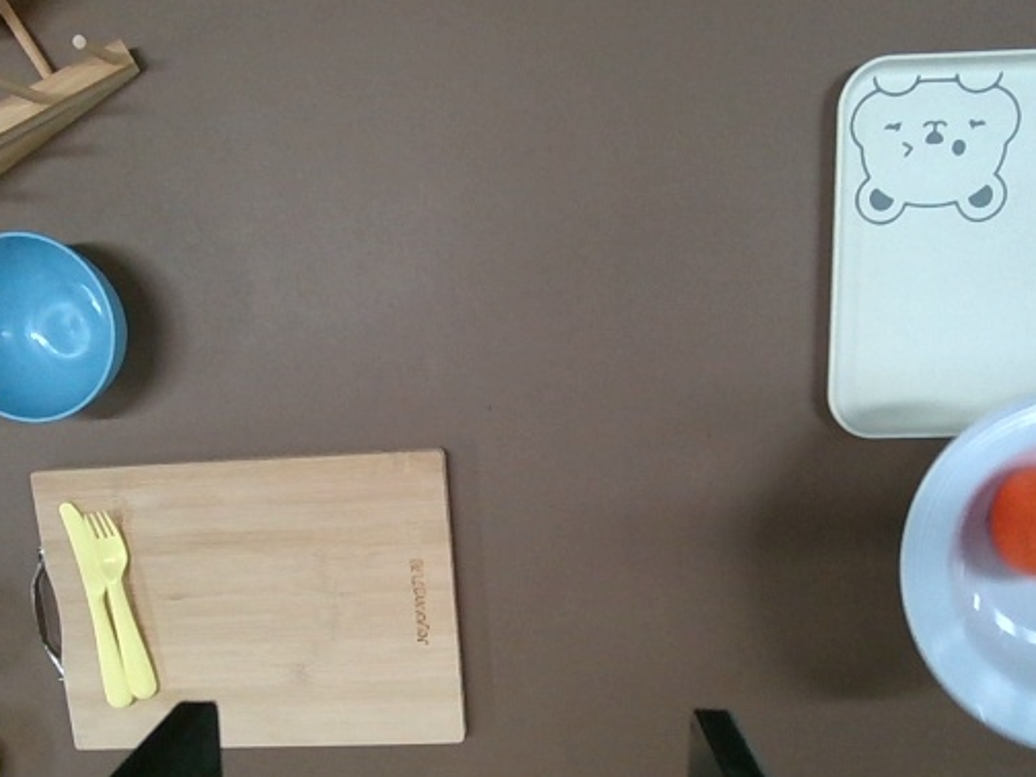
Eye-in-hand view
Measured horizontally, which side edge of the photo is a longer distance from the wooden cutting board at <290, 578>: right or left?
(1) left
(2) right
2
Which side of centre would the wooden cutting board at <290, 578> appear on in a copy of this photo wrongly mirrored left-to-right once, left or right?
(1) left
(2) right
2
